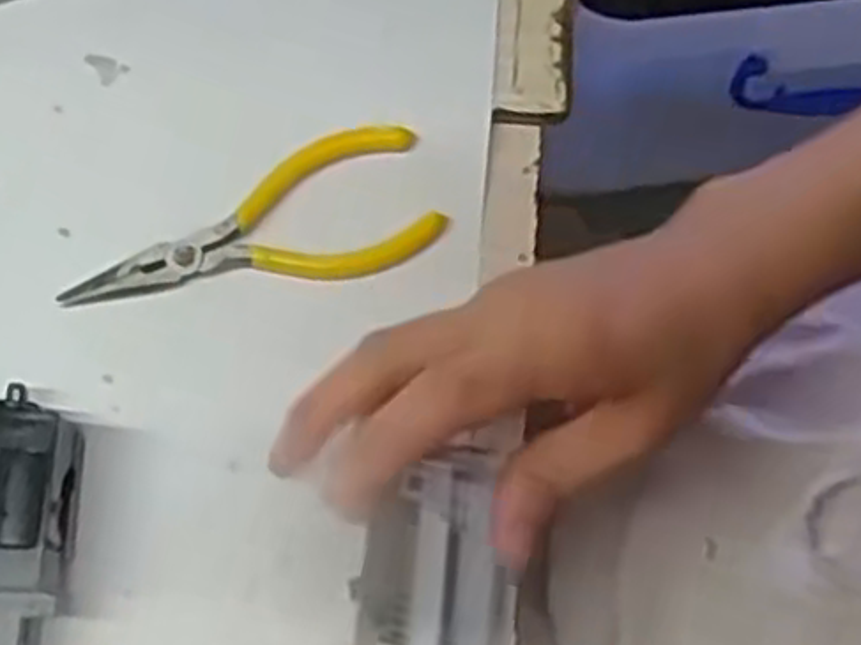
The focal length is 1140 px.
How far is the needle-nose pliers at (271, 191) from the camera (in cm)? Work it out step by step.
Edge pixels: (67, 289), (411, 152)
True span across the view ≈ 12.2 cm
Span in the image = √((411 - 67)² + (289 - 152)²) = 370 px
Distance = focal length × true span / span in the image = 1140 × 12.2 / 370 = 37.6 cm
